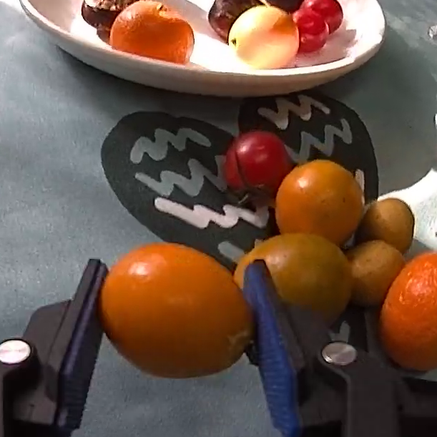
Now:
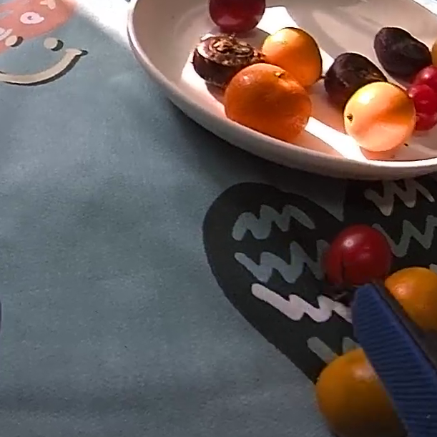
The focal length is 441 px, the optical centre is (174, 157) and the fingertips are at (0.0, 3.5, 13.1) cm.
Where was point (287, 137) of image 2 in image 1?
[172, 60]
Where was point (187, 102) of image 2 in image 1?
[77, 46]
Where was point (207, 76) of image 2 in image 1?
[96, 24]
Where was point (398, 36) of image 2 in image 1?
out of view
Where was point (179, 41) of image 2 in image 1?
[68, 0]
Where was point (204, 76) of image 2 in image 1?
[94, 24]
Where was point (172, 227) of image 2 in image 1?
[71, 156]
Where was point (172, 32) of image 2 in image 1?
out of view
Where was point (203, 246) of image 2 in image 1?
[103, 170]
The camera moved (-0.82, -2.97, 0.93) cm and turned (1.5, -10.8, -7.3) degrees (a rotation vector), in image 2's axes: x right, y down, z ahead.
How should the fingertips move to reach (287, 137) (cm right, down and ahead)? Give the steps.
Same point in image 1: (172, 60)
Lens distortion: small
Corrected for the turn = (172, 60) rotated by (-1.5, 10.8, 7.3) degrees = (268, 76)
Disparity in y = 76 − 137 = -61 px
Pixels from centre = 76 − 157 = -81 px
Depth = (focal length × move down − pixels from centre × move ahead) / disparity = (441 × (-2.97) − (-81) × 0.93) / (-61) = (-1309.77 − (-75.33)) / (-61) = -1234.44 / (-61) = 20.2 cm
Right of the camera = (x − centre x) × depth / focal length = (287 − 174) × 20.2 / 441 = 5.2 cm
Down from the camera = (y − centre y) × depth / focal length = (137 − 157) × 20.2 / 441 = -0.9 cm
From the fingertips = (right, down, depth) − fingertips = (5.2, -0.9, 20.2) − (0.0, 3.5, 13.1) = (5.2, -4.4, 7.1) cm
Between the fingers? no
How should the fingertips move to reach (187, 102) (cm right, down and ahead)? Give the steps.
Same point in image 1: (77, 46)
Lens distortion: too large to triangulate
Estimated depth ≈ 20.7 cm
Right of the camera = (x − centre x) × depth / focal length = (187 − 174) × 20.7 / 441 = 0.6 cm
Down from the camera = (y − centre y) × depth / focal length = (102 − 157) × 20.7 / 441 = -2.6 cm
From the fingertips = (right, down, depth) − fingertips = (0.6, -2.6, 20.7) − (0.0, 3.5, 13.1) = (0.6, -6.1, 7.6) cm
Between the fingers? no
